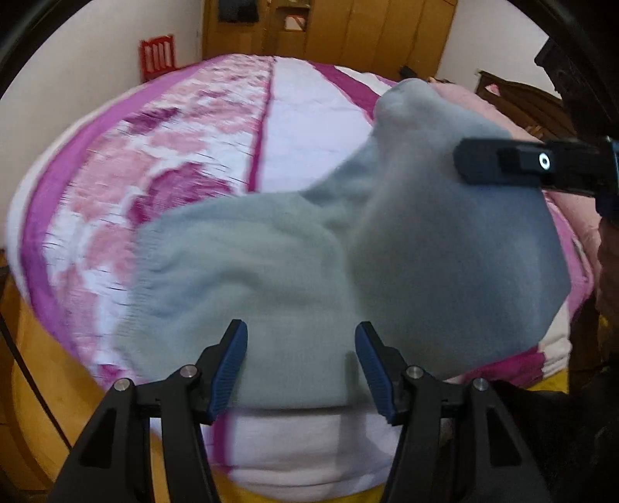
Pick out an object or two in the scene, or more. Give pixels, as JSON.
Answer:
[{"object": "red chair", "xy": [158, 56]}]

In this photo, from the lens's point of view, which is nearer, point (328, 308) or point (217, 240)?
point (328, 308)

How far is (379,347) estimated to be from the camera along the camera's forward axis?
92 mm

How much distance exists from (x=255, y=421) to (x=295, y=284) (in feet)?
0.300

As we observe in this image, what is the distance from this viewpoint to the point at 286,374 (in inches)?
4.96

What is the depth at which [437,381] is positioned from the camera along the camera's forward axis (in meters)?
0.065

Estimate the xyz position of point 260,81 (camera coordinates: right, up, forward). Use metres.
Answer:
(-0.110, 0.500, 0.504)

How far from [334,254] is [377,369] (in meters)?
0.097

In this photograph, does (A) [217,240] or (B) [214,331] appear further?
(A) [217,240]

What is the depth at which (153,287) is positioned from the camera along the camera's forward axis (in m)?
0.152

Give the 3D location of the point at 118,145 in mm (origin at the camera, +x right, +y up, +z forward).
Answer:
(-280, 182, 251)

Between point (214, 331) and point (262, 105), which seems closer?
point (214, 331)

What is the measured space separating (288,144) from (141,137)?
238 mm

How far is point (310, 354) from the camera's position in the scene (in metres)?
0.133

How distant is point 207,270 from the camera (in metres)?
0.157

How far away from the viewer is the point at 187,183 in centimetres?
22.9

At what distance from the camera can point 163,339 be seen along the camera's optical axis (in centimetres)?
13.4

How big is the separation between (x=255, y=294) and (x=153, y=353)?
0.275 feet
